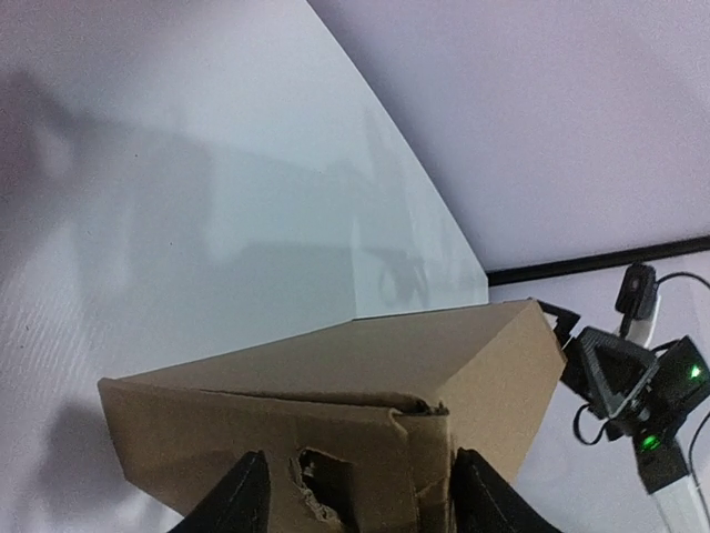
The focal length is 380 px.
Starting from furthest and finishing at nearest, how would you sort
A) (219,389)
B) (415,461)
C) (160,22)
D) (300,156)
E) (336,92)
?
(336,92), (300,156), (160,22), (219,389), (415,461)

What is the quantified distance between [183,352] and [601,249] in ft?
3.128

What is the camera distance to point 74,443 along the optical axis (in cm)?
15.3

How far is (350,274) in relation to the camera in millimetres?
400

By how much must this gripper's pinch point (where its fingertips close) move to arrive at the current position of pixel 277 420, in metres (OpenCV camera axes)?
(-0.021, -0.013, 0.003)

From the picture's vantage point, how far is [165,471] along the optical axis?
139 mm

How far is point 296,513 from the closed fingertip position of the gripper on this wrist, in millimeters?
26

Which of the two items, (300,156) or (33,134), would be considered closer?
(33,134)

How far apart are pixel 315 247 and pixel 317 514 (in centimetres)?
28.3

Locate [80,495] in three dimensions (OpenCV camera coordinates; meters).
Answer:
(-0.144, 0.124, 0.146)

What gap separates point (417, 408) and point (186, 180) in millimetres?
228

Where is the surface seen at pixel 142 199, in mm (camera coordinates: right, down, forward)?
(-128, -43, 215)

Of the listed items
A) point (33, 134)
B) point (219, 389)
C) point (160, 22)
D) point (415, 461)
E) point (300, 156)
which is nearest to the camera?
point (415, 461)

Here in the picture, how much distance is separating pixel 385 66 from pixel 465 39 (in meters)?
0.131

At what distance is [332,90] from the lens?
1.419 feet

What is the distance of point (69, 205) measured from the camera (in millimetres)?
173

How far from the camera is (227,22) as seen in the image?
0.969 feet

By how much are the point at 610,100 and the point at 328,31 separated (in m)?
0.462

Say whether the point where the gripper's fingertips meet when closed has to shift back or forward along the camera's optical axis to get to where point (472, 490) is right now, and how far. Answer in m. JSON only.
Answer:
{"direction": "back", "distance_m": 0.019}

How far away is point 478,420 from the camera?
103 millimetres

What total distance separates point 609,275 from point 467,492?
0.996 meters

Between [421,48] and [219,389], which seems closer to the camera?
[219,389]

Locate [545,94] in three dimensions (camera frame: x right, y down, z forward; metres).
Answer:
(0.320, -0.277, 0.509)

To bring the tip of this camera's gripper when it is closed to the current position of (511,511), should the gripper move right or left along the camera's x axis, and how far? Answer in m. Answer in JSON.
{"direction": "right", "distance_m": 0.030}

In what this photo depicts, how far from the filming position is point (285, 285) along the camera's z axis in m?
0.316

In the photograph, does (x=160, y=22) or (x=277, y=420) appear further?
(x=160, y=22)

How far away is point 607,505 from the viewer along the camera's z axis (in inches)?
22.03
